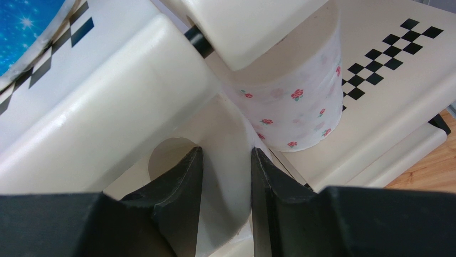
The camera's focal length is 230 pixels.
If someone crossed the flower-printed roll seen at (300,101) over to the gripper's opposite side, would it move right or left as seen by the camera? Left
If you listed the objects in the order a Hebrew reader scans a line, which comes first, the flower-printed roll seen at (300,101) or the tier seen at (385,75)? The tier
